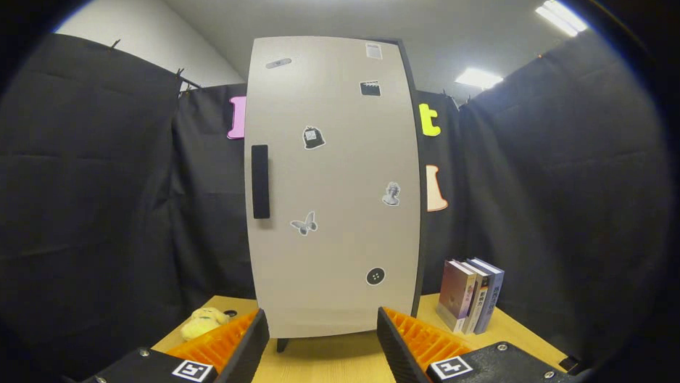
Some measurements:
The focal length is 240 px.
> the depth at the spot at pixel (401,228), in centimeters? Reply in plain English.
The distance between the lens and the spot at pixel (401,228) is 43.5cm.
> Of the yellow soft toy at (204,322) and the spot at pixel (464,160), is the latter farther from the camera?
Yes
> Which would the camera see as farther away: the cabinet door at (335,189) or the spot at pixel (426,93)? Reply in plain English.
Of the cabinet door at (335,189) and the spot at pixel (426,93), the more remote from the camera is the spot at pixel (426,93).
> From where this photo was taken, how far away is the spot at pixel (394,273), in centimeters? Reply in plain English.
In this image, the depth of the spot at pixel (394,273) is roughly 42.7cm.
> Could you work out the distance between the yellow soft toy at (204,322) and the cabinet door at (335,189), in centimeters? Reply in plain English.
Between the yellow soft toy at (204,322) and the cabinet door at (335,189), the distance is 53.2cm.
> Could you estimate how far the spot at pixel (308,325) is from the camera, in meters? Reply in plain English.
The estimated depth of the spot at pixel (308,325) from the camera is 0.373m.
